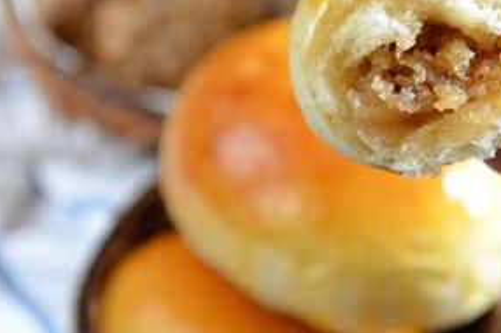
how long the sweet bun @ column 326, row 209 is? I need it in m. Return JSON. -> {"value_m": 0.090}
